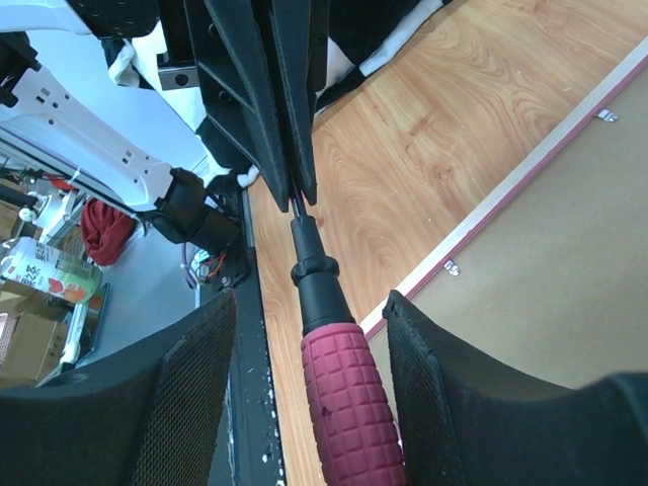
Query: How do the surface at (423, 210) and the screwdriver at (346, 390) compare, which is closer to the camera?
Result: The screwdriver at (346, 390) is in front.
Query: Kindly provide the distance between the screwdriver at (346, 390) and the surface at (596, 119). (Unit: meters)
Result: 0.362 meters
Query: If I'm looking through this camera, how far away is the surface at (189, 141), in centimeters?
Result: The camera is 89.0 centimeters from the surface at (189, 141).
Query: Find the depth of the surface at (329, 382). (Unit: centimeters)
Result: That's 11.2 centimeters.
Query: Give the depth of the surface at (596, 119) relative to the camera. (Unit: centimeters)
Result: The surface at (596, 119) sits about 35.8 centimeters away.
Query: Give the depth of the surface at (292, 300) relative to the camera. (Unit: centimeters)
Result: 52.5 centimeters or so.
